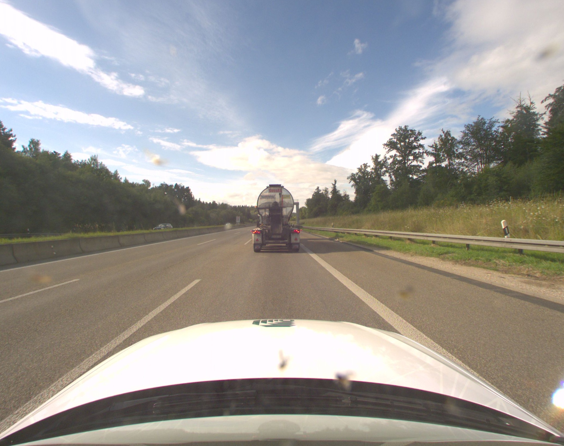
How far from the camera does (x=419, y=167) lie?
78214 mm

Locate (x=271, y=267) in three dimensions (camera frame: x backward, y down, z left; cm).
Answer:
(-872, 149, 37)

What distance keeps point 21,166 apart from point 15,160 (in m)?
0.95

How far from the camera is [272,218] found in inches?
532

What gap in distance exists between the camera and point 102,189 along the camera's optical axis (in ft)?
159

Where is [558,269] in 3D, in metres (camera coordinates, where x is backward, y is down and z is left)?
(-6.84, 1.16, -6.97)

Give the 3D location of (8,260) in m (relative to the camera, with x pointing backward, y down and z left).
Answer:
(-9.55, 1.45, 10.73)

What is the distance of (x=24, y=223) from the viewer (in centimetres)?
3218

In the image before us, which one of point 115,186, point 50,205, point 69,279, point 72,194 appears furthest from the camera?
point 115,186

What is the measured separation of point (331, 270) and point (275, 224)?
577 cm

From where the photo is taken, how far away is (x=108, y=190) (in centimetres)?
4785

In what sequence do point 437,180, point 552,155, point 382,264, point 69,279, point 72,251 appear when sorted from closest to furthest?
point 69,279, point 382,264, point 72,251, point 552,155, point 437,180

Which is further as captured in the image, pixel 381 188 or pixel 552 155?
pixel 381 188

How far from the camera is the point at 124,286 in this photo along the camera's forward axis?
6.31m

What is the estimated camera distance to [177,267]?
28.8ft

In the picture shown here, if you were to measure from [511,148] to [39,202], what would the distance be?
93.0 m

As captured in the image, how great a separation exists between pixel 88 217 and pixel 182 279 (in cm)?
5031

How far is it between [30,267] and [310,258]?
10.7 m

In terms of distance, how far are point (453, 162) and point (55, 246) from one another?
260ft

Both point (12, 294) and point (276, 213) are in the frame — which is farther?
point (276, 213)

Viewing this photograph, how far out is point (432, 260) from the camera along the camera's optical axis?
9.88 meters

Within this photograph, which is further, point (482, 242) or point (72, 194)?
point (72, 194)

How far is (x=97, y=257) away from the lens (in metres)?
11.9
